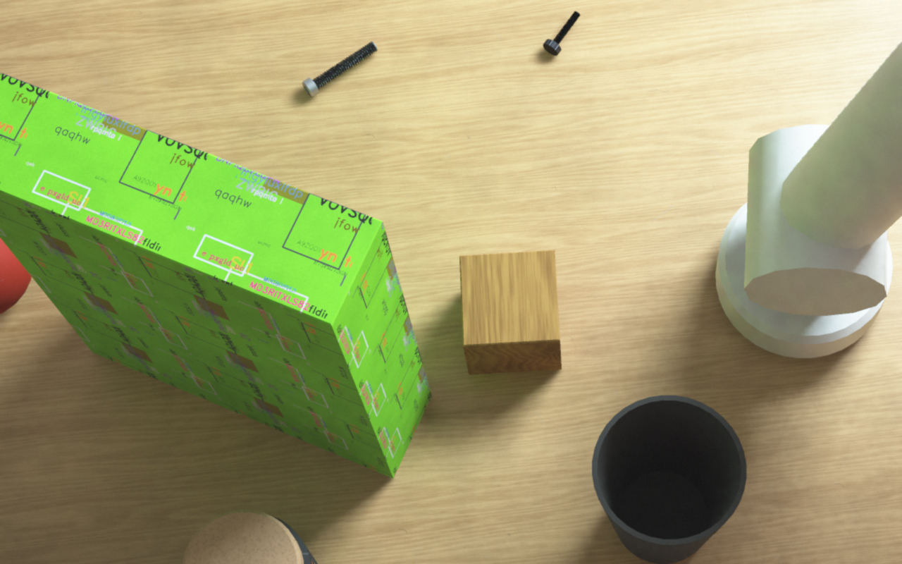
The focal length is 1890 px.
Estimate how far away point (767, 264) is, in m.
1.05
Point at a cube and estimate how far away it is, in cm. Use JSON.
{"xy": [510, 312], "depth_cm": 111.8}
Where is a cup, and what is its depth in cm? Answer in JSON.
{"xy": [668, 476], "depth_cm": 113.2}
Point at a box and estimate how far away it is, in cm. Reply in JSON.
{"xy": [213, 276], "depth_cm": 89.1}
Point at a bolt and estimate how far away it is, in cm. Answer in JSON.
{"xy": [554, 43], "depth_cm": 122.9}
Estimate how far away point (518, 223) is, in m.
1.20
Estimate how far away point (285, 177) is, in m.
1.22
